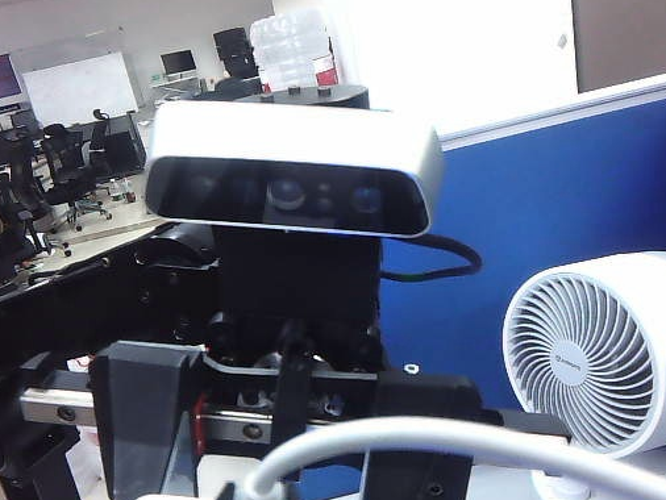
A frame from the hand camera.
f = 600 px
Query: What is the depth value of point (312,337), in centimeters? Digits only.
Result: 19.1
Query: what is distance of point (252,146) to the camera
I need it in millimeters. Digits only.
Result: 143
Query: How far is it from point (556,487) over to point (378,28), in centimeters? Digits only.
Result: 156.2
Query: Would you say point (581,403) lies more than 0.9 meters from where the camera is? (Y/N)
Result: N.
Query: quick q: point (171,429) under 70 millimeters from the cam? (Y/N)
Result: N.
